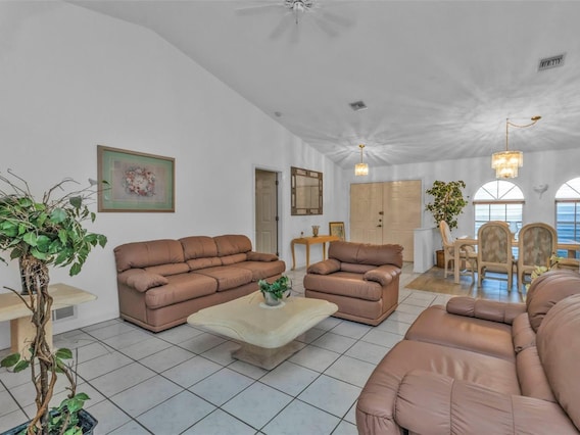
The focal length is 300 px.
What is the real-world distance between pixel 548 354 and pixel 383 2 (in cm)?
308

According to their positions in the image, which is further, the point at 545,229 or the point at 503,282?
the point at 503,282

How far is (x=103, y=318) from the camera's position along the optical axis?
352cm

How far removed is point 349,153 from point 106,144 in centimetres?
492

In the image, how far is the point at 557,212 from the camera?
562 cm

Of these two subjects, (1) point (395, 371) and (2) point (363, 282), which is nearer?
(1) point (395, 371)

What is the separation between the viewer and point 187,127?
14.4ft

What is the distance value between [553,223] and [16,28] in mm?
8536

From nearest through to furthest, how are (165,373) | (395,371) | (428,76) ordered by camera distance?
1. (395,371)
2. (165,373)
3. (428,76)

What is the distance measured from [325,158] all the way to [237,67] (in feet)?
11.3

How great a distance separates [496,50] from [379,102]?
5.42 feet

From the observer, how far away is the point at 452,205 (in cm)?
618

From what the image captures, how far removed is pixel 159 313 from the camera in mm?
3116

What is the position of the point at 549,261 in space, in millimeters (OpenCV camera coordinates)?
(3349, 571, 3660)

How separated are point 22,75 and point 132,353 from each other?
9.46 ft

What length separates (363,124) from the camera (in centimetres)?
524

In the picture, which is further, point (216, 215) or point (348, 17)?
point (216, 215)

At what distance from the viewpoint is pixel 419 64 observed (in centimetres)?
350

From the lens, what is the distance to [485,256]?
15.1 ft

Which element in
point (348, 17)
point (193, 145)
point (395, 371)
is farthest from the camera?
point (193, 145)

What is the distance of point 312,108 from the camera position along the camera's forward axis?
5042 mm

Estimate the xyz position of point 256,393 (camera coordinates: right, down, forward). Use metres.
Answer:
(-0.22, 1.21, 2.05)

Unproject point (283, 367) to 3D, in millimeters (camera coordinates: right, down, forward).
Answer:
(-48, 1205, 2385)
